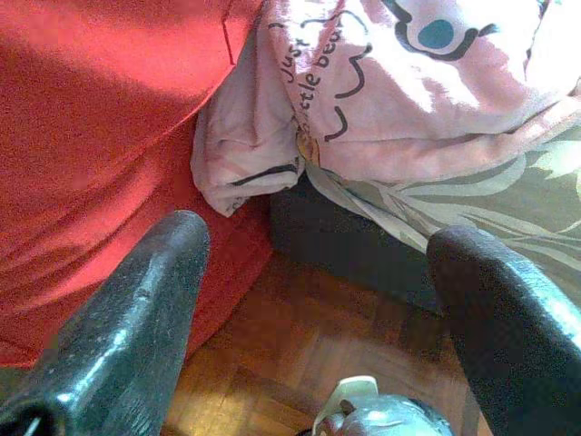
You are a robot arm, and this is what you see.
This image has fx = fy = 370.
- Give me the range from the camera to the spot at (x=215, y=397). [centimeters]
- 56.2 cm
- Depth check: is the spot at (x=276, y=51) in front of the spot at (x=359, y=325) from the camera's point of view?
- yep
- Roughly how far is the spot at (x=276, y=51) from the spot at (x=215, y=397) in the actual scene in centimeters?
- 49.7 cm
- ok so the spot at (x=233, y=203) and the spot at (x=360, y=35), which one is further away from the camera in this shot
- the spot at (x=233, y=203)
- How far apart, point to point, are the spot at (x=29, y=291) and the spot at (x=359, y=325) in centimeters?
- 48.9 cm
